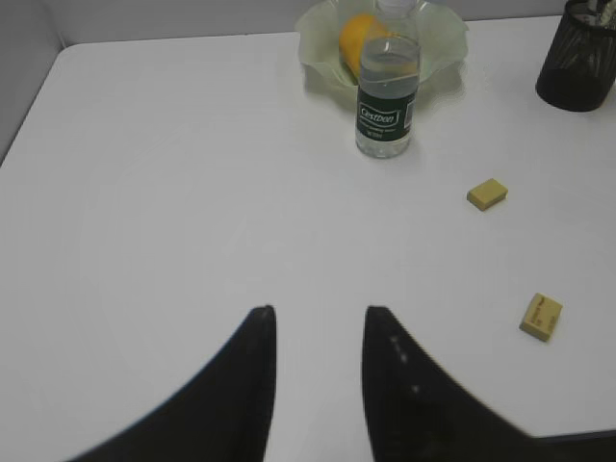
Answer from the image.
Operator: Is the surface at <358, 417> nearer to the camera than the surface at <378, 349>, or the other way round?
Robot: The surface at <378, 349>
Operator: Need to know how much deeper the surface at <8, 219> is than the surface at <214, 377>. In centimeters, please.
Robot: ~37.6 cm
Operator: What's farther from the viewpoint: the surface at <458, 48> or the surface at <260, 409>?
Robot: The surface at <458, 48>
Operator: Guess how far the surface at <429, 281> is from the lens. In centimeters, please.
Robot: ~40.1 cm
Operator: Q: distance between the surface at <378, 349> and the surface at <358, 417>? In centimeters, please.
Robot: ~26.0 cm
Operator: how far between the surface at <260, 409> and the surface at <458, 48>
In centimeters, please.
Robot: ~55.3 cm
